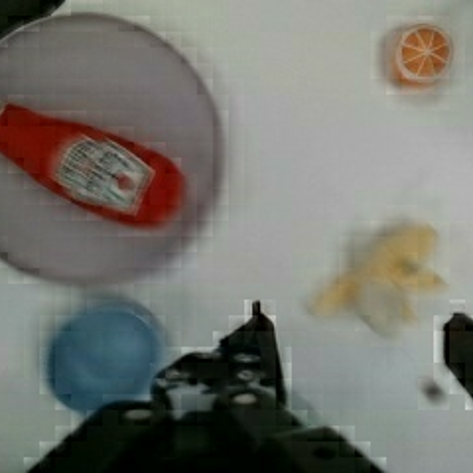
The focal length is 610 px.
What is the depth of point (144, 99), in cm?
57.9
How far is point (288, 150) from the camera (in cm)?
58.7
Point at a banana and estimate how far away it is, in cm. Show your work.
Position in the image: (385, 274)
Opposite edges: (363, 260), (417, 318)
Apparent size = √((417 − 363)² + (318 − 260)²) = 79 px
Physical size ≈ 7.6 cm
Distance = focal length × physical size / apparent size = 610 × 7.6 / 79 = 58.7 cm
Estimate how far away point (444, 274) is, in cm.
59.0
